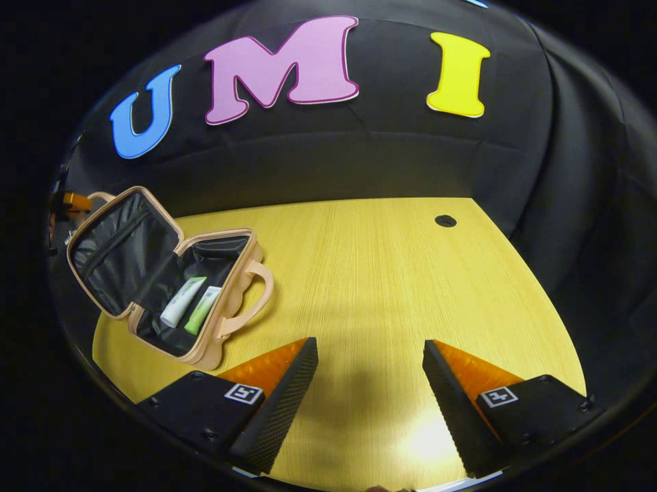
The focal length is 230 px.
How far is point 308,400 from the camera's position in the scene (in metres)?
0.217

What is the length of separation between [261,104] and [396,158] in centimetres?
37.2

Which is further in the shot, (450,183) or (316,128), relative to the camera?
(450,183)

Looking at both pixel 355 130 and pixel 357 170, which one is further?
pixel 357 170

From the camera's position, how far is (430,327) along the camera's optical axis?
279 millimetres

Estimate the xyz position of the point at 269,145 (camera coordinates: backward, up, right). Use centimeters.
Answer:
(-47.6, 27.6, -15.6)

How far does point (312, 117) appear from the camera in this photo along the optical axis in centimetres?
41.9

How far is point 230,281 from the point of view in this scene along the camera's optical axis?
0.323 m

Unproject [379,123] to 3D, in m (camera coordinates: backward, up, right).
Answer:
(-0.428, 0.328, 0.104)

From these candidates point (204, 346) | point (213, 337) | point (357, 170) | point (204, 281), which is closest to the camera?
point (204, 346)

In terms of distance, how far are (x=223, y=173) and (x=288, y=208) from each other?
0.234m

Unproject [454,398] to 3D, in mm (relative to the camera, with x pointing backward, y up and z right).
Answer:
(-64, -81, 53)

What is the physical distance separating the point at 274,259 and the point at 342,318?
218mm

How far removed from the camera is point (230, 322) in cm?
29.0

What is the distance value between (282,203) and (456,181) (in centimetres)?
51.9

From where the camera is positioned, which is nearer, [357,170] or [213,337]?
[213,337]

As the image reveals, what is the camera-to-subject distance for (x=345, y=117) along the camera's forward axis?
0.419 metres

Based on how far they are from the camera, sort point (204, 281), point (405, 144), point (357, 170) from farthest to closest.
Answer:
point (357, 170) → point (405, 144) → point (204, 281)

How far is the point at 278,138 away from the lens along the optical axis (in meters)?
0.460

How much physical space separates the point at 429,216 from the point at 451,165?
0.184 m

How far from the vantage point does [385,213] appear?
0.561m

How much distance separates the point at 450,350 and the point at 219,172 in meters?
0.649

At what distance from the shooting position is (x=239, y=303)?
0.342m
